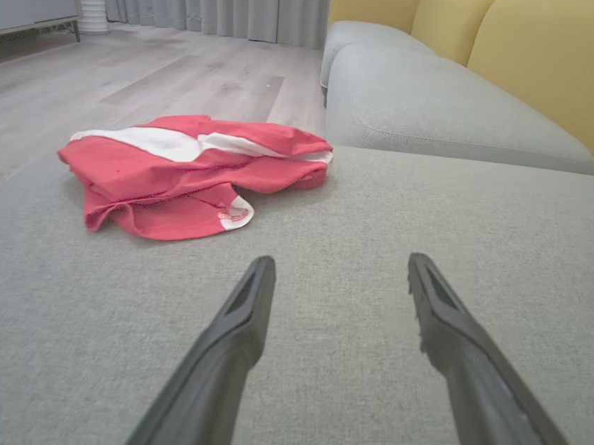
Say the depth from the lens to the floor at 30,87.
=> It's about 172 cm away.
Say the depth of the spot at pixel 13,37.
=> It's about 258 cm away.
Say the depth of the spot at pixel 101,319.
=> It's about 21 cm away.
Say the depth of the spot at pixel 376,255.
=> It's about 26 cm away.
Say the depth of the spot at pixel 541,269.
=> It's about 26 cm away.
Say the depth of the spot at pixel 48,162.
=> It's about 39 cm away.
